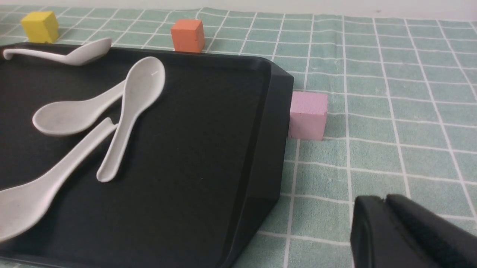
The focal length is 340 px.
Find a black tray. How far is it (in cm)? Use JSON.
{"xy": [208, 156], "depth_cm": 32.0}
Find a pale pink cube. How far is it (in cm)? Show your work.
Pixel: (308, 115)
Endpoints: (306, 139), (310, 91)
Size in the image = √((310 - 306)² + (139 - 91)²) = 48 px
True size ≈ 4.8 cm
Distance = focal length × true size / size in the image = 340 × 4.8 / 48 = 34.0 cm
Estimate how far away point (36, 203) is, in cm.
27.9
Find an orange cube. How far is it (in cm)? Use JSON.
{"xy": [187, 35], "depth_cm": 44.6}
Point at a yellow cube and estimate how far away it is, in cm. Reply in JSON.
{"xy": [40, 25], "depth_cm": 48.4}
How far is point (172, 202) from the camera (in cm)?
28.3
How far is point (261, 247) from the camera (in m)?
0.252
